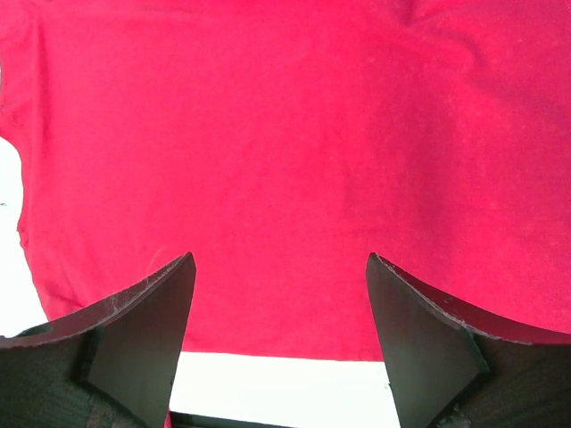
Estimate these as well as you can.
For this frame, decide whether the end effector is aligned with the red cloth at (278, 140) to within 5 cm. Write 1 for yes and 0 for no.
0

How far must the end effector move forward until its tips are level with the red cloth at (278, 140) in centimeters? Leave out the unit.
17.6

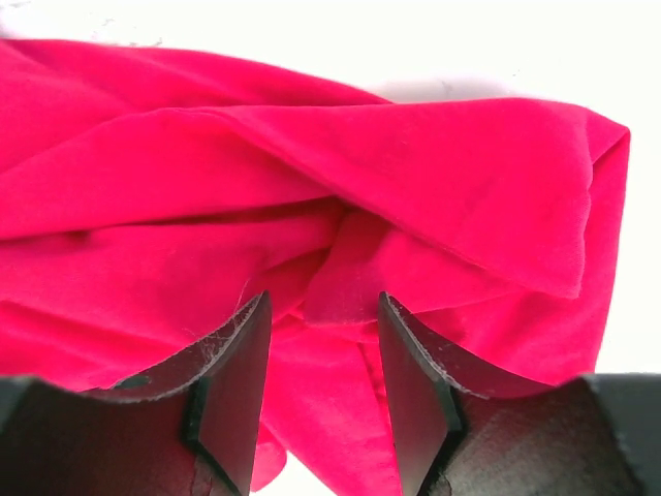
How far must the end effector move forward until its tips are level with the red cloth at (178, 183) in centimeters? Leave out the unit.
2.5

